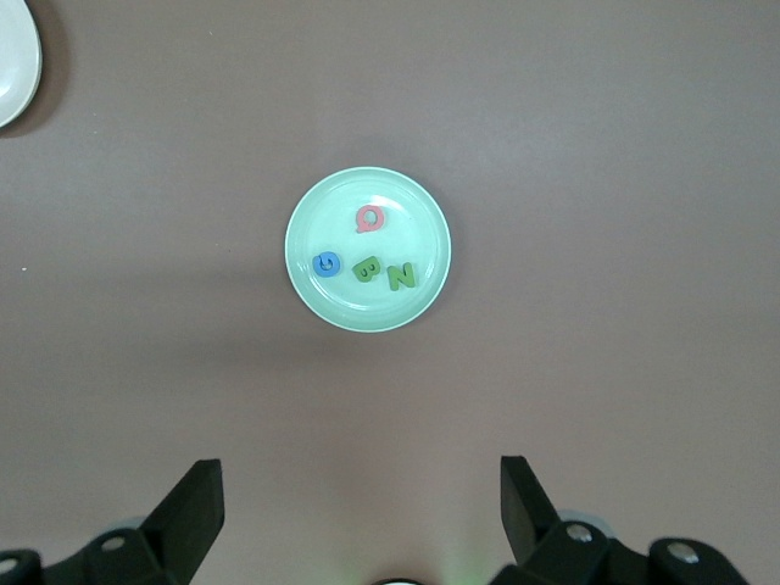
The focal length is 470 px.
Query: Forward distance along the gripper's pointing direction, fingertips to the mint green plate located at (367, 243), in centimetres? Roughly is fine. Return JSON.
Result: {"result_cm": 43}
Query: How far up or down in the gripper frame must the TCP shift to be aligned with the mint green plate, in centimetres? Roughly is fine. Return JSON. Use signs: + is down.
Result: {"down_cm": -7}
